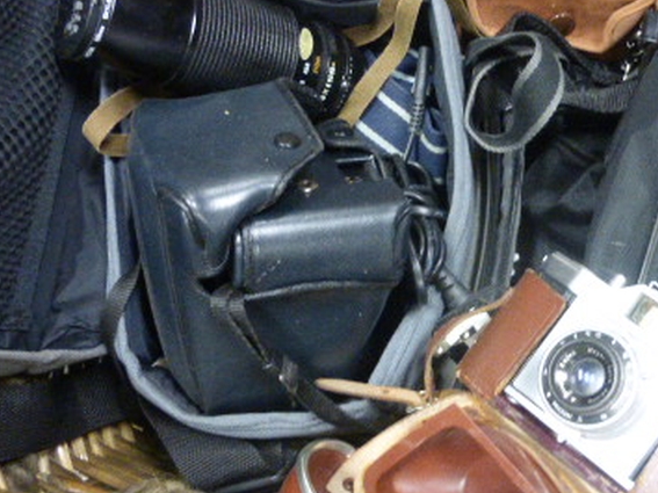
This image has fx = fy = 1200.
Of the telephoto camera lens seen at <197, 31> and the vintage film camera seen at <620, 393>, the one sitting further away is the telephoto camera lens.
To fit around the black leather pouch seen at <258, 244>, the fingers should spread 143 mm.
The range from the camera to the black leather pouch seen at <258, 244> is 518 mm.
